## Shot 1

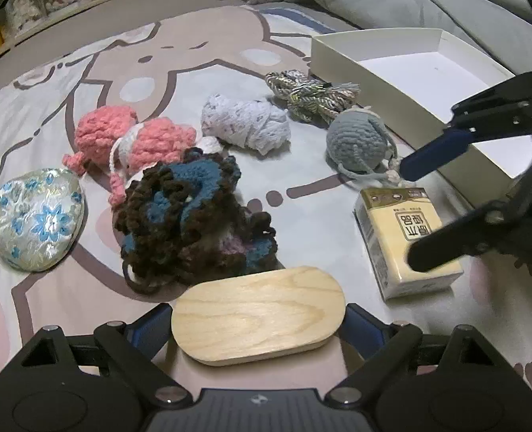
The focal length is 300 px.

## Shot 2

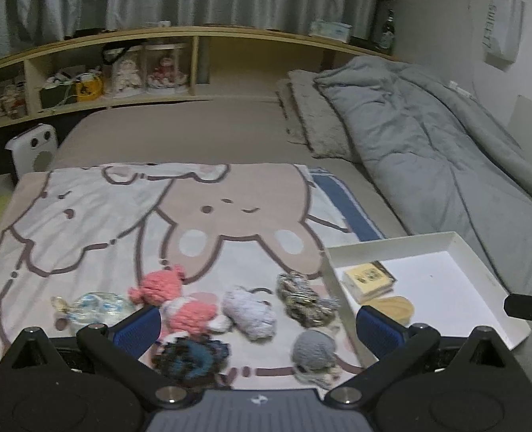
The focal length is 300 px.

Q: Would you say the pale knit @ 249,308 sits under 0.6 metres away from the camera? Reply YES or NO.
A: YES
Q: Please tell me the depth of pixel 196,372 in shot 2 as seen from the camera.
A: Maybe 0.262 metres.
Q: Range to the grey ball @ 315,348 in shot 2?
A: That's 0.319 metres.
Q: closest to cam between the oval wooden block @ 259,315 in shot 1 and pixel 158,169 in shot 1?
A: The oval wooden block @ 259,315 in shot 1 is closest.
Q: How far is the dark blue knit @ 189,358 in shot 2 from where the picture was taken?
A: 0.278 metres from the camera.
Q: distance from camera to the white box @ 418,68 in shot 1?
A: Close to 0.368 metres.
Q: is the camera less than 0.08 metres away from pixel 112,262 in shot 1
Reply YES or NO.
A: NO
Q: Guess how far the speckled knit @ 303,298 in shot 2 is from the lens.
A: Close to 0.394 metres.
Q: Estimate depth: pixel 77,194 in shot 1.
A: That's 0.193 metres.
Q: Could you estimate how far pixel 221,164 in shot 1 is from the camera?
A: Pixel 221,164 in shot 1 sits about 0.161 metres away.
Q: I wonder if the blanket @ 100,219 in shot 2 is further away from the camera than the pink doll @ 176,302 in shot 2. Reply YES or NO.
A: YES
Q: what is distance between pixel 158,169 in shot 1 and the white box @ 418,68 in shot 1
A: My estimate is 0.407 metres.
